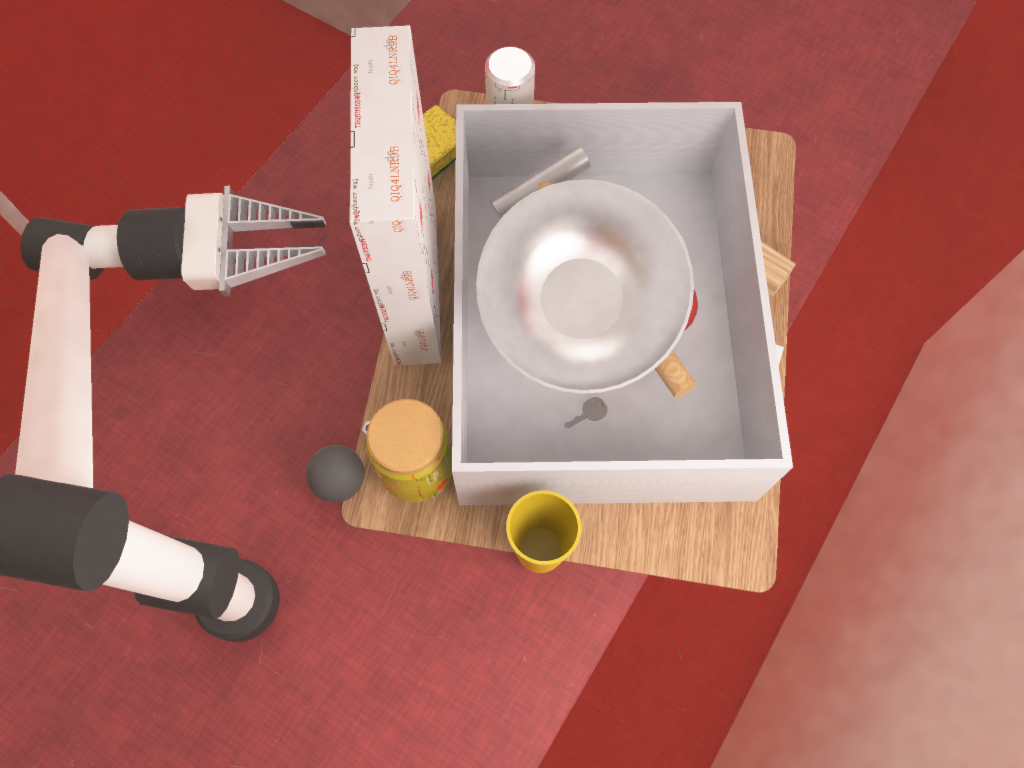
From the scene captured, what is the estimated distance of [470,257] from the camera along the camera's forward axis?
38.36 inches

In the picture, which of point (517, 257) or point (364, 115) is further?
point (517, 257)

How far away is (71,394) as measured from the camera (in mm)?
597

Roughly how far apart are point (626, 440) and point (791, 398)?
94.2cm

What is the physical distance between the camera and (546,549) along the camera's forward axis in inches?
33.46

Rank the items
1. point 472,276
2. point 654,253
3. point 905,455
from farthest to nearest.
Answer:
point 905,455 > point 472,276 > point 654,253

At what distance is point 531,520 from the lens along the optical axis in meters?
0.831

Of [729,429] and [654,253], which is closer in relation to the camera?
[654,253]

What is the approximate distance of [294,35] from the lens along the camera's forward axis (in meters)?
2.073

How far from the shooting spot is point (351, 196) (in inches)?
26.59

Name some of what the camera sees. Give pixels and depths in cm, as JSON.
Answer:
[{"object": "cup", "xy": [543, 530], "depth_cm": 85.7}, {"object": "box", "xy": [394, 192], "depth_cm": 67.7}]

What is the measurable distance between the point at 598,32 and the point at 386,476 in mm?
658

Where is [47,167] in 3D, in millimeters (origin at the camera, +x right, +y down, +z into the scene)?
(-1036, -483, 1929)

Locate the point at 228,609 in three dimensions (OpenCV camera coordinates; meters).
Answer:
(-0.247, 0.197, 0.755)

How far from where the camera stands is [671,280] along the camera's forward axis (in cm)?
81.3

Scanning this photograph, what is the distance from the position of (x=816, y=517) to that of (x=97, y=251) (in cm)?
130.9

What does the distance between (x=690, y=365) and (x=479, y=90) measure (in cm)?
43.8

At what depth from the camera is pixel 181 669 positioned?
2.668ft
